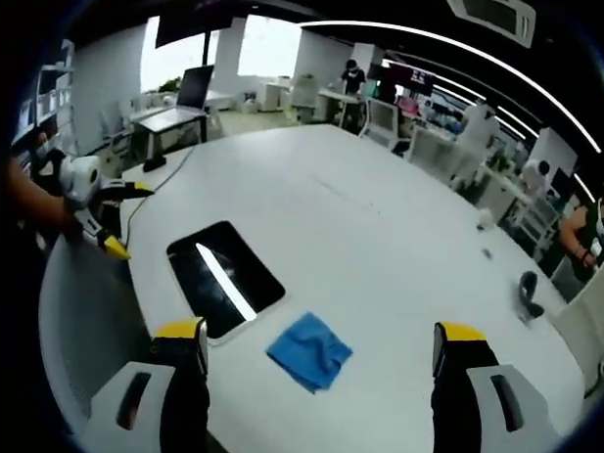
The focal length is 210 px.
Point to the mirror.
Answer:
(224, 275)

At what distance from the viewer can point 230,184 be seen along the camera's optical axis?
1.853ft

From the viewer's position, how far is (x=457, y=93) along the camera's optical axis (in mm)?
3350

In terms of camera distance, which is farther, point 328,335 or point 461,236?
point 461,236

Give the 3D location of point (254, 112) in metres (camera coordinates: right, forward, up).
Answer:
(-1.152, 4.256, 2.697)

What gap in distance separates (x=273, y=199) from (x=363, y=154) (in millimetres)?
588

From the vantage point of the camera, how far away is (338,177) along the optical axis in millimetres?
682

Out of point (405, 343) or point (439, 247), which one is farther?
point (439, 247)

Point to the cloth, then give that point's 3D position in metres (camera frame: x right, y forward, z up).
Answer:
[311,351], at (0.012, 0.260, -0.181)

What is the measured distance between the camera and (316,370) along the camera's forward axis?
0.24 m

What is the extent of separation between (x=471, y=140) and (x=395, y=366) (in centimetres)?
218.2

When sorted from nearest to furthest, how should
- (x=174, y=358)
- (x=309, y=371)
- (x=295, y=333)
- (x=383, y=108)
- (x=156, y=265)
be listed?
(x=174, y=358) < (x=309, y=371) < (x=295, y=333) < (x=156, y=265) < (x=383, y=108)

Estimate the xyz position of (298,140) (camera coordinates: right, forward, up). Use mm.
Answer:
(-21, 909, 402)

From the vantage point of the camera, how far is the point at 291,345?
10.50 inches

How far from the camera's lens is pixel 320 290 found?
0.36 metres

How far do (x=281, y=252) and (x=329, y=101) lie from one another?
427.4cm

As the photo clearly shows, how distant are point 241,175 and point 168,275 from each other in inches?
15.00

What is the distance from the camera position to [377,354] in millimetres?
276

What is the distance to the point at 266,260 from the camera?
0.39 meters
